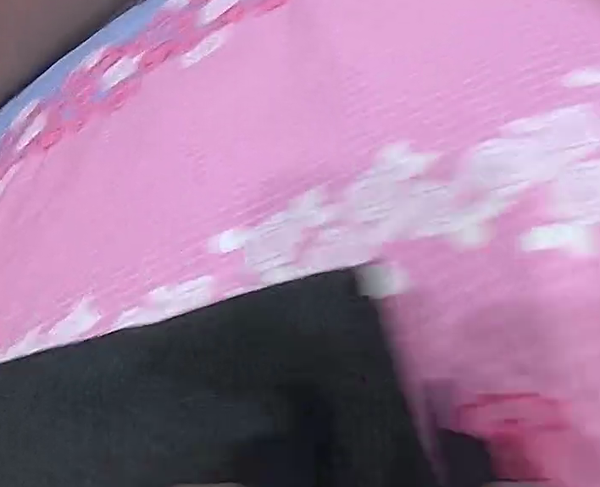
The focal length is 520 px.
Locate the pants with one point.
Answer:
(71, 474)

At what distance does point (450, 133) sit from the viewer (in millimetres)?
175

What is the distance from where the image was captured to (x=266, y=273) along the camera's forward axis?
177 mm

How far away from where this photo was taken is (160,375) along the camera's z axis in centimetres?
15.7

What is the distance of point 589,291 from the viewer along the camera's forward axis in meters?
0.116

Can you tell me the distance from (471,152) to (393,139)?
33 mm

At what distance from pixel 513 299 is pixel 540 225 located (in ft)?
0.080

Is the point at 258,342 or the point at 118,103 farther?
the point at 118,103

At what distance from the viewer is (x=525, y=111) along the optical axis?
164mm

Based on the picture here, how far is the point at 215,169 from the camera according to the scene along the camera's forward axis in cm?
22.8

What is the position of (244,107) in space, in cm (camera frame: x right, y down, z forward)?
(-2.8, -6.7, 25.0)

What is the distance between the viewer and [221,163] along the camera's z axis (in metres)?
0.229

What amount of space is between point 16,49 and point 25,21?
3.6 cm

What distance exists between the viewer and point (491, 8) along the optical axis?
0.690 feet

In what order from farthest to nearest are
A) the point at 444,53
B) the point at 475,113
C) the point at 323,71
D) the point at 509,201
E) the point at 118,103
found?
the point at 118,103, the point at 323,71, the point at 444,53, the point at 475,113, the point at 509,201

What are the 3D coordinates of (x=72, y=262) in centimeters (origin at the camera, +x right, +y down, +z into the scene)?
(-11.4, 0.9, 24.2)

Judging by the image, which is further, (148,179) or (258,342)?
(148,179)

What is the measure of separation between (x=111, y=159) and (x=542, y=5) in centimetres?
24.2
